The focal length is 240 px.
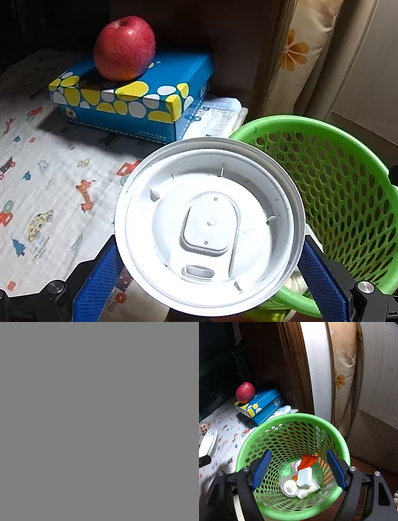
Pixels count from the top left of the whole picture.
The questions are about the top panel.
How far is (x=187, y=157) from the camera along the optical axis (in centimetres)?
13.3

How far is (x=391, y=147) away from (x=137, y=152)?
27.20 inches

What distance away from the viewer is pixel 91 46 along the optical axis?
1.953ft

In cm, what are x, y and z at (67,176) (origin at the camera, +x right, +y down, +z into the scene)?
(-18.5, 1.9, 29.7)

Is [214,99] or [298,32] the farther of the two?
[298,32]

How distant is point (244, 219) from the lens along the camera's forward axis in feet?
0.388

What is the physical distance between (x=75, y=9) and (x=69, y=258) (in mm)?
673

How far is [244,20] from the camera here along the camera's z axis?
0.309 metres

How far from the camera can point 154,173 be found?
127mm

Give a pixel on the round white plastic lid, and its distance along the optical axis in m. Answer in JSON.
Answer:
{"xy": [210, 236], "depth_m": 0.114}

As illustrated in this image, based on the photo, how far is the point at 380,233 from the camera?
25.0 cm

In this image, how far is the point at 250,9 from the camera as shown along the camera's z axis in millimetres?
292

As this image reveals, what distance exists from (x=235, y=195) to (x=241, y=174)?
14mm

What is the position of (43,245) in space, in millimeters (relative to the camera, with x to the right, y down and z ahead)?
(-189, 98, 229)

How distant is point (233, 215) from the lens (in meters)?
0.120

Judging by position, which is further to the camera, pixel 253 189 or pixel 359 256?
pixel 359 256

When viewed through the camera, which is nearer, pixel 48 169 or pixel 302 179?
pixel 48 169

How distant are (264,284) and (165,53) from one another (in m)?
0.356
